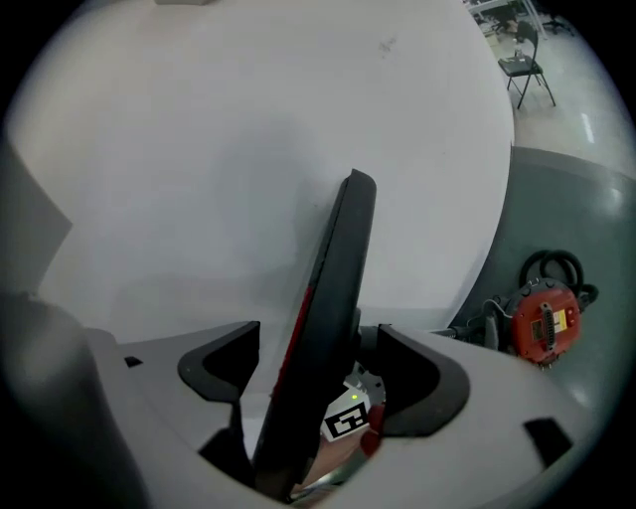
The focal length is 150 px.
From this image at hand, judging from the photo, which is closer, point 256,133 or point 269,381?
point 256,133

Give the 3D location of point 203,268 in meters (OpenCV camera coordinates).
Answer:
(-0.121, 0.017, 0.135)

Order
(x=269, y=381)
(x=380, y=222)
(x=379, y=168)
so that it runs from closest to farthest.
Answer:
1. (x=379, y=168)
2. (x=380, y=222)
3. (x=269, y=381)

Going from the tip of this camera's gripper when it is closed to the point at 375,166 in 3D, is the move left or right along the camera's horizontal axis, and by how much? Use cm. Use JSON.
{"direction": "right", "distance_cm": 7.6}

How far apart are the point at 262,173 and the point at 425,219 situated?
255 mm

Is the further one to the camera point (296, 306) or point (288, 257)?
point (296, 306)

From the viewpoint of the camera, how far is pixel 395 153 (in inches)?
6.38

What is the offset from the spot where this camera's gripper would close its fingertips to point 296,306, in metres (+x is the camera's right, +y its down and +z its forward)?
(-0.022, 0.019, 0.086)

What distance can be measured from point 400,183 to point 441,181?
11.3cm

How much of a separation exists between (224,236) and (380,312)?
11.10 inches

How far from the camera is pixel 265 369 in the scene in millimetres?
222

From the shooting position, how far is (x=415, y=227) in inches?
8.65

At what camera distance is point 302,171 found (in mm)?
138

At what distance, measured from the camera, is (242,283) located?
6.14 inches

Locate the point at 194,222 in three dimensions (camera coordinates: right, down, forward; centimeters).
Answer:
(-11.8, -2.9, 11.8)

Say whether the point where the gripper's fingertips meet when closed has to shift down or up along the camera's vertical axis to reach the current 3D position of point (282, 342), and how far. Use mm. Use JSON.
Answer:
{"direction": "down", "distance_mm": 86}

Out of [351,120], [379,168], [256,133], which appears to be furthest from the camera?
[379,168]

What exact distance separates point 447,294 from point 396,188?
43.0 cm

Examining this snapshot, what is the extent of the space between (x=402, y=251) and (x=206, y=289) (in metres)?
0.280

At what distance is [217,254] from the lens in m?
0.136

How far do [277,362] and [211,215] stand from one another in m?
0.251

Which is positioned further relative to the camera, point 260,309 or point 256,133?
point 260,309

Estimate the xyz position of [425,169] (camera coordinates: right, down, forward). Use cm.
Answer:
(16.8, -13.0, 18.7)

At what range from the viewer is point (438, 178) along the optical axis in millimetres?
203

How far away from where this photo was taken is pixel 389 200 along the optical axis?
183mm

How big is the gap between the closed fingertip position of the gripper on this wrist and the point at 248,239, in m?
0.098

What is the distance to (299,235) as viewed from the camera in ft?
0.525
